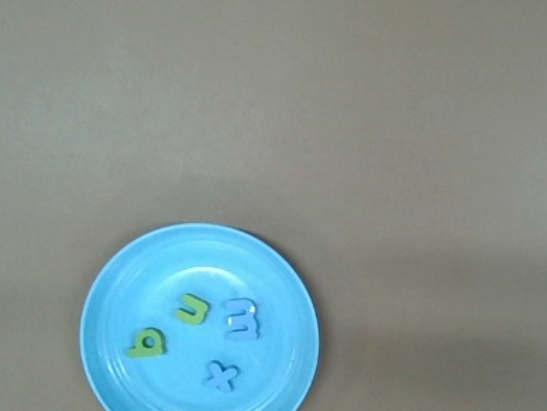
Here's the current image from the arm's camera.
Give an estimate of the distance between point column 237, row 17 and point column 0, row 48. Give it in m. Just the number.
0.200

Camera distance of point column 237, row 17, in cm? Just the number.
47.7

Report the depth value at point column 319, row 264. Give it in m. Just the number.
0.474

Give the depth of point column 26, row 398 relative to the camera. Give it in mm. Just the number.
500

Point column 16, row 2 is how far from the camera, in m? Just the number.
0.492

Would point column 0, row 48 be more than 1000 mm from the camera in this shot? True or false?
False.

